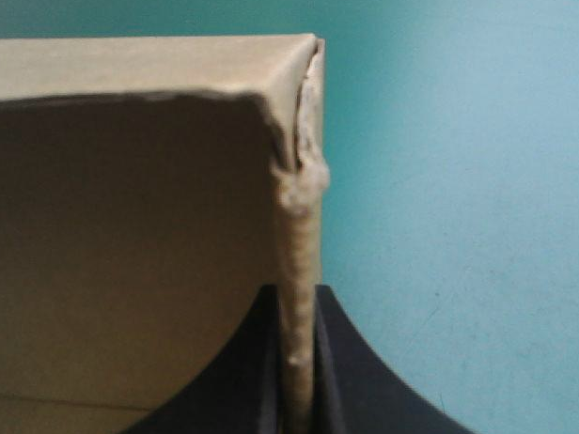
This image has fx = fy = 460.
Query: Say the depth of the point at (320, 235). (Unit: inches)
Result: 11.0 inches
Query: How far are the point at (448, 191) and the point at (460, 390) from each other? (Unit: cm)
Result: 11.5 centimeters
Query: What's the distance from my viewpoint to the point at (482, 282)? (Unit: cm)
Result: 25.3 centimeters
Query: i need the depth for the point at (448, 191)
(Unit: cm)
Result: 28.5 centimeters
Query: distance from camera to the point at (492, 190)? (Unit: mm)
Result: 281 millimeters
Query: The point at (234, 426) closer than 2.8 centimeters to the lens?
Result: no
